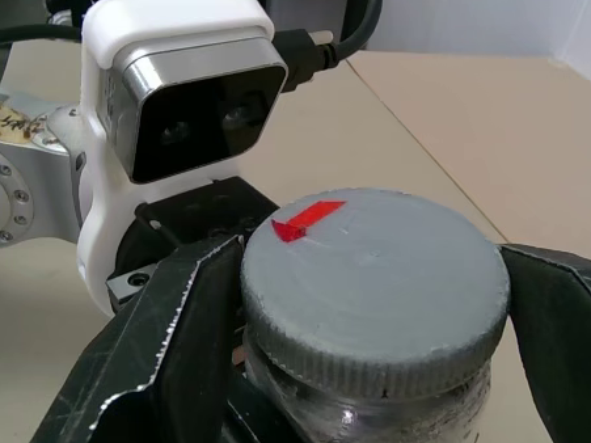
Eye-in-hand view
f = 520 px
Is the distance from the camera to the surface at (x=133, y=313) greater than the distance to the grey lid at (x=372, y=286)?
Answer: No
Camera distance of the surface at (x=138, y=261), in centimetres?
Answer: Close to 16.2 centimetres.
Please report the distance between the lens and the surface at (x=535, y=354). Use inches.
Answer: Roughly 3.2 inches.
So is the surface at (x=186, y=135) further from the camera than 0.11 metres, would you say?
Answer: Yes
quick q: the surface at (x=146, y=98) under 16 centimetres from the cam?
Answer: Yes
